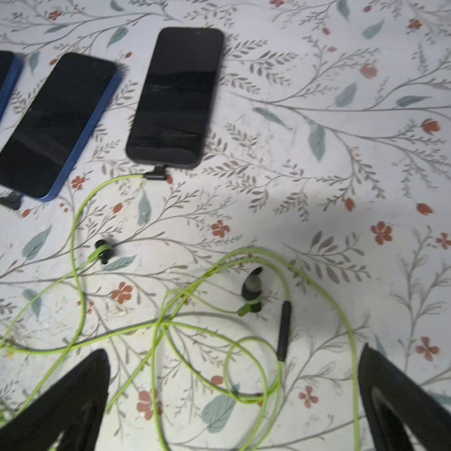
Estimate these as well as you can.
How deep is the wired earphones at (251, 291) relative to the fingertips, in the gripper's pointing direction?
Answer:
7.6 cm.
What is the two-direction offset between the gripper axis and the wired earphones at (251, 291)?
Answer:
0.9 cm to the right; 3.2 cm down.
